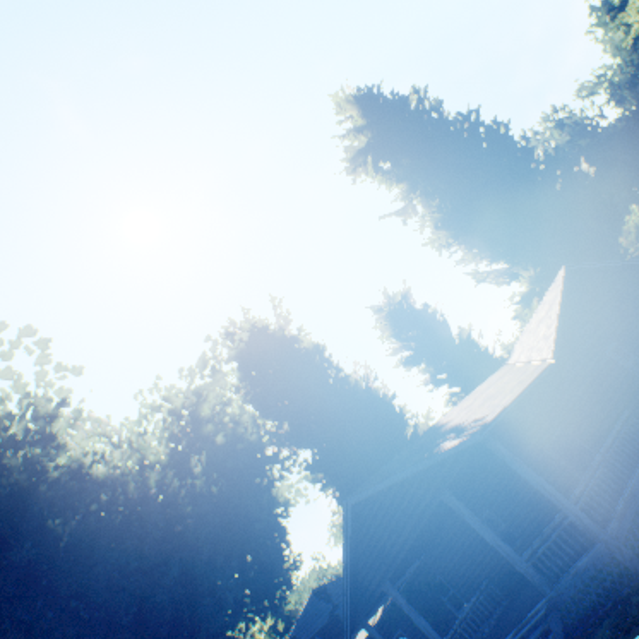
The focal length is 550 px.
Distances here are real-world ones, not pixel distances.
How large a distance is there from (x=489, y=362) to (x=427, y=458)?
2029cm

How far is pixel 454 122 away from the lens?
106 ft

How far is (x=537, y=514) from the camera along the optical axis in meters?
19.1

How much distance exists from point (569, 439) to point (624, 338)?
11.5 meters

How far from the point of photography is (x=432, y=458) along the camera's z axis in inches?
547

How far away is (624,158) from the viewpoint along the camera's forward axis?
6746cm

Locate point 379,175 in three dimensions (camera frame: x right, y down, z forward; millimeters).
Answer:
(4059, -9389, 34662)

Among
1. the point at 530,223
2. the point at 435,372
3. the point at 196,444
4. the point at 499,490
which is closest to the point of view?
the point at 499,490

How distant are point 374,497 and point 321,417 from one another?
11.5 m

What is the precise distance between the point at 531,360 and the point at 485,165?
1377 cm

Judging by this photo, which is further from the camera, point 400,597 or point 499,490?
point 499,490

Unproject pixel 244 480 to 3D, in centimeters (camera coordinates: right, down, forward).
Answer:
(-354, 804, 2937)

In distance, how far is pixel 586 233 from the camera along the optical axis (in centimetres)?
2458

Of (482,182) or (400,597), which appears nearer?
(400,597)

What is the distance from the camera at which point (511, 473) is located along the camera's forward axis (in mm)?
19271

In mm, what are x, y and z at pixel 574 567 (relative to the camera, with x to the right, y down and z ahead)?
(6071, 5811, 12718)

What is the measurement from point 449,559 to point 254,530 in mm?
11483

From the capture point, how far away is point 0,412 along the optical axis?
2986cm

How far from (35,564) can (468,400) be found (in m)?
16.7

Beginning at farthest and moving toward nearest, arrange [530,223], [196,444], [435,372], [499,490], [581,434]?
[435,372] → [196,444] → [530,223] → [499,490] → [581,434]

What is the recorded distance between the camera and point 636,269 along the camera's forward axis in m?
23.3

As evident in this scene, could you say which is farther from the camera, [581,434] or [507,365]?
[507,365]

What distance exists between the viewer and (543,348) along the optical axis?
669 inches
